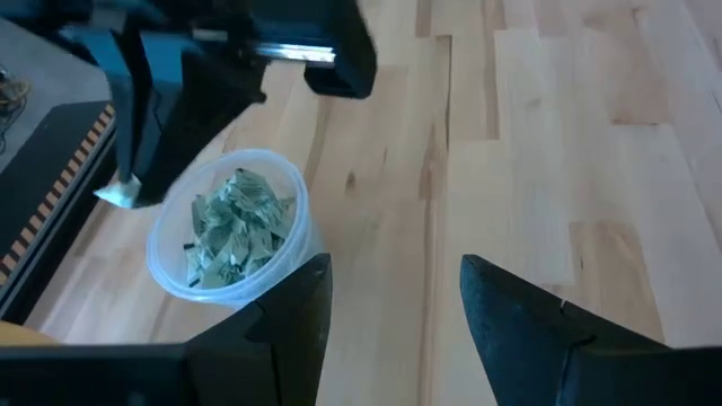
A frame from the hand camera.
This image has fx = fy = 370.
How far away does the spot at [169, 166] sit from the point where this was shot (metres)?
0.174 meters
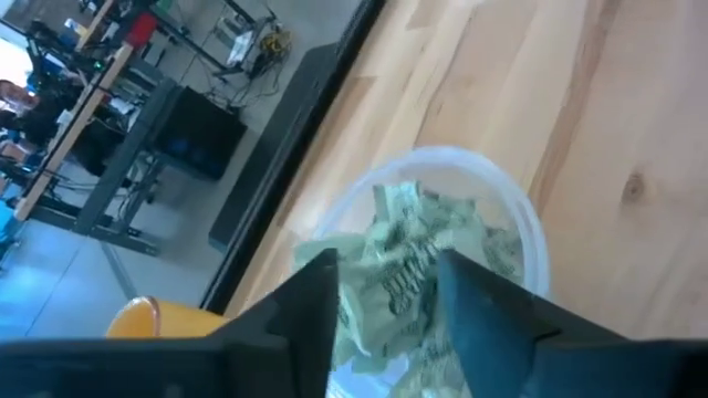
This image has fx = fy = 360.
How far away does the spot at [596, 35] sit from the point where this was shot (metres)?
0.220 meters
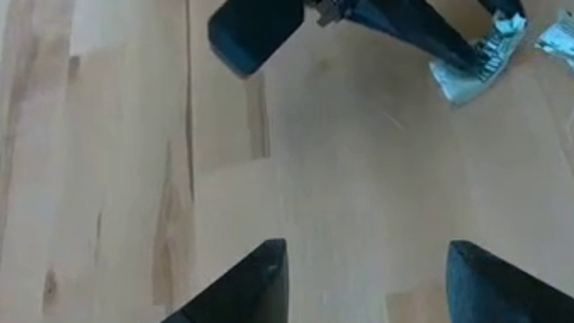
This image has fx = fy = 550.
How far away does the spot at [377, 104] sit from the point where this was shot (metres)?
0.269 meters
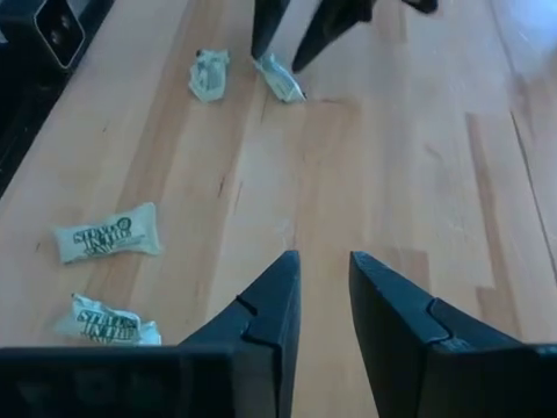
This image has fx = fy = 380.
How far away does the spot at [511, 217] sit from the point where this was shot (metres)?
0.262 meters
